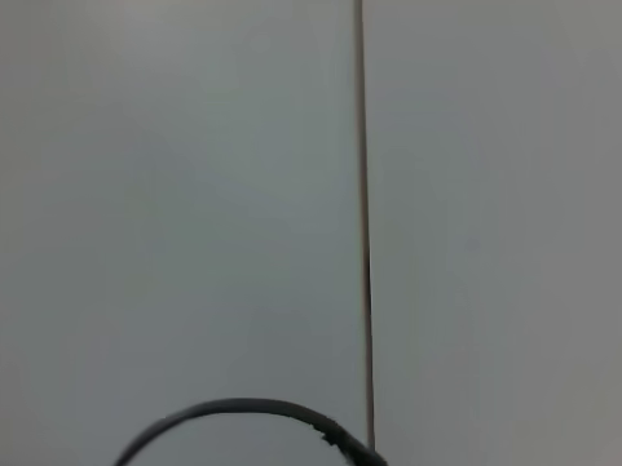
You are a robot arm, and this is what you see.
### Guess how far the surface at [66, 342] is from the lens. Give it in m.
0.664

### How far away does the surface at [308, 160] sit from the point where this was shot? Give it in m.
0.596

### What's the range from the camera to the surface at [182, 218]? Give it in m.
0.630

### At what distance from the camera does the surface at [32, 14] appear? Give it in m.
0.673

### Checking: how far is the surface at [66, 22] from my camera right now? Give it in m.
0.663

